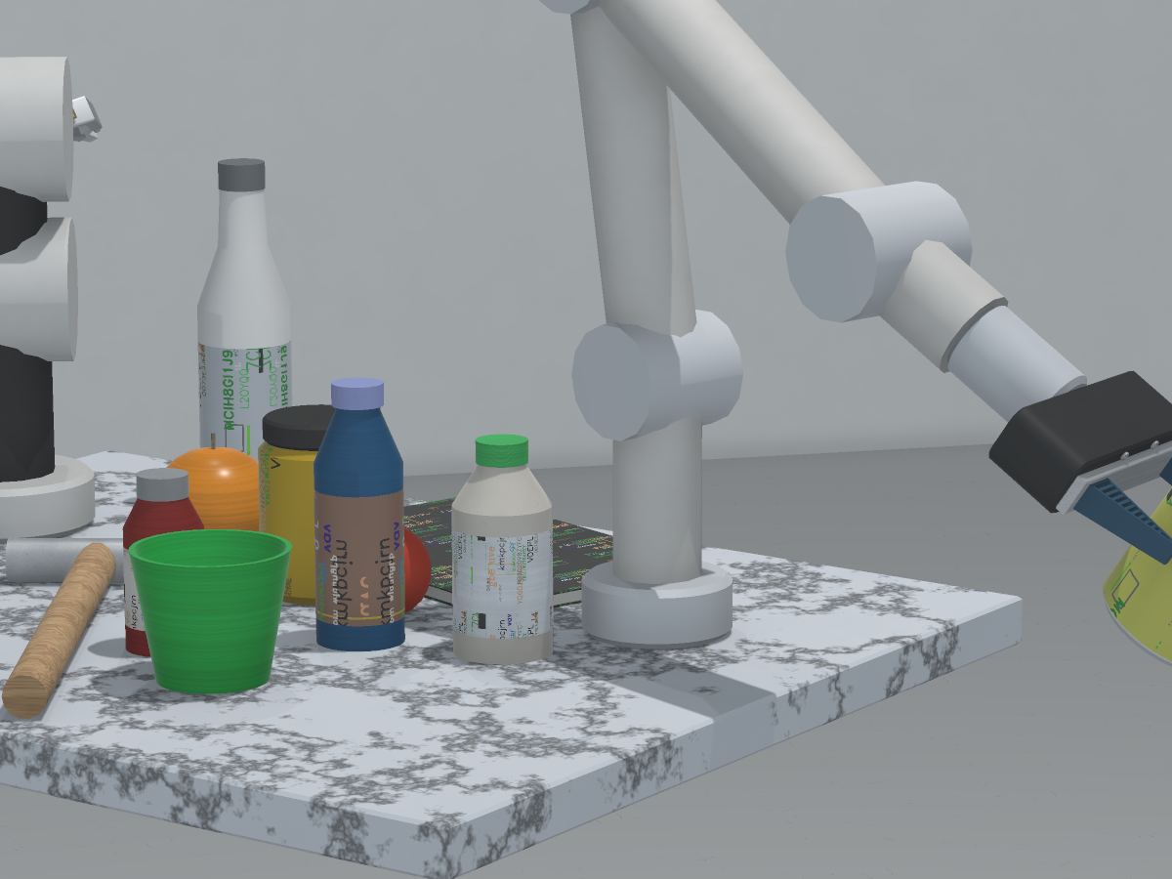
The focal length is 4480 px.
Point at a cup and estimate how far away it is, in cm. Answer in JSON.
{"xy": [211, 606], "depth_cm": 246.3}
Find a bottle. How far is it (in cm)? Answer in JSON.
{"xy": [358, 524], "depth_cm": 255.6}
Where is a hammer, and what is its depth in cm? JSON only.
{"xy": [64, 612], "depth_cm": 256.0}
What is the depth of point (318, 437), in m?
2.653
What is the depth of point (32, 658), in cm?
246.0
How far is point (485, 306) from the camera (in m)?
6.303
